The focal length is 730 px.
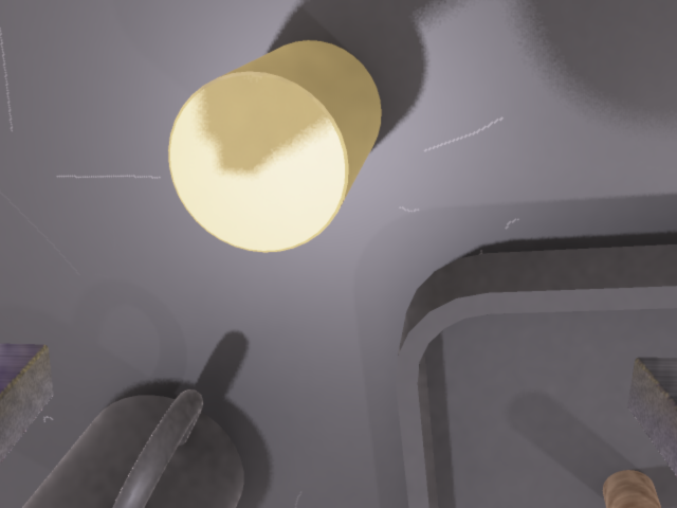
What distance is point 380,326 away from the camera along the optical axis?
293 mm

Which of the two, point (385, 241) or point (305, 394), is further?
point (305, 394)

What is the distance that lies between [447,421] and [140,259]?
0.467 feet

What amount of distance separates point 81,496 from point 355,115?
169 mm

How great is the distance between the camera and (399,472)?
1.043ft

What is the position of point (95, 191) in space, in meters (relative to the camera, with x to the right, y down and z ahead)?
(-0.096, -0.025, 0.292)

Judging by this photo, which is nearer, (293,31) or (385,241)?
(293,31)

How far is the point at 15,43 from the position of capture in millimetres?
274

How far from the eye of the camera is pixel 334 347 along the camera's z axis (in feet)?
0.984

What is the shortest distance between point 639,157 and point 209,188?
14.8 centimetres

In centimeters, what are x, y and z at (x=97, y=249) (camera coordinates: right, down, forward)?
(-9.9, -0.2, 30.2)

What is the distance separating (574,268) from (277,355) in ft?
0.412

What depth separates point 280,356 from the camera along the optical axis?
1.003ft

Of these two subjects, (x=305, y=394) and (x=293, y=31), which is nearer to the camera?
(x=293, y=31)

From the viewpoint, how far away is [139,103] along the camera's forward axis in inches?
10.81

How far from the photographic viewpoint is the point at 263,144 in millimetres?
194

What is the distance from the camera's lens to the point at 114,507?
25.1 centimetres
